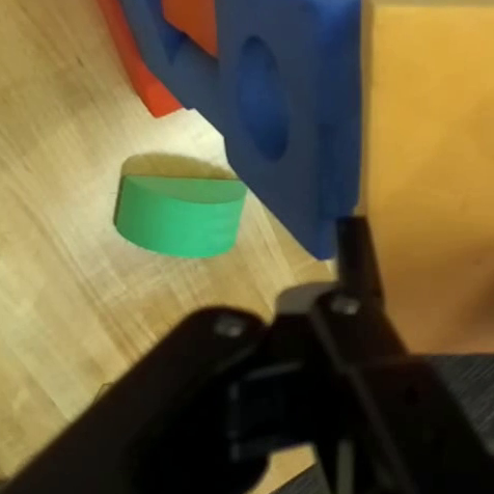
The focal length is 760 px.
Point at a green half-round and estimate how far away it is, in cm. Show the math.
Location: (183, 219)
Endpoints: (115, 214), (240, 220)
Size in the image = √((240 − 115)² + (220 − 214)²) = 125 px
Physical size ≈ 7.7 cm
Distance = focal length × physical size ÷ size in the image = 760 × 7.7 ÷ 125 = 46.8 cm
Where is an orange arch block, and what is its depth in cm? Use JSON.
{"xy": [465, 140], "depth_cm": 16.5}
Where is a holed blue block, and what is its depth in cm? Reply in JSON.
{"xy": [314, 82], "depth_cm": 19.5}
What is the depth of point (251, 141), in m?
0.248
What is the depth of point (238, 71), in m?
0.244
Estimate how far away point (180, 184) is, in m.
0.477
